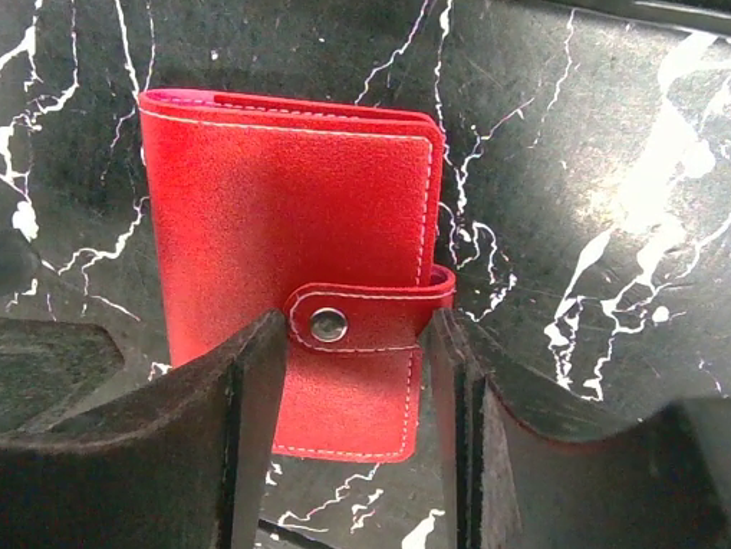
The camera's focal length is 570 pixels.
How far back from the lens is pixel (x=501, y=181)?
142 mm.

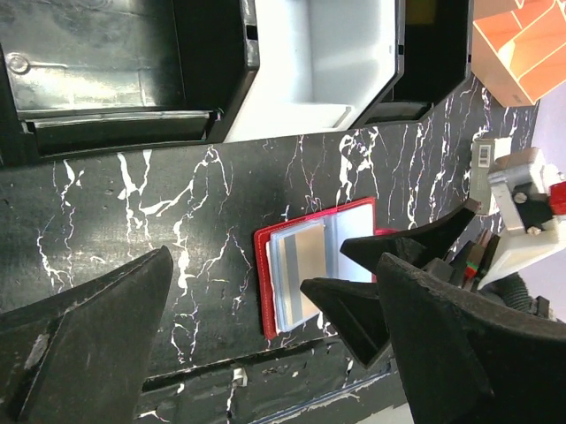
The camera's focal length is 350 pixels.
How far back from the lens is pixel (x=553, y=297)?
671 mm.

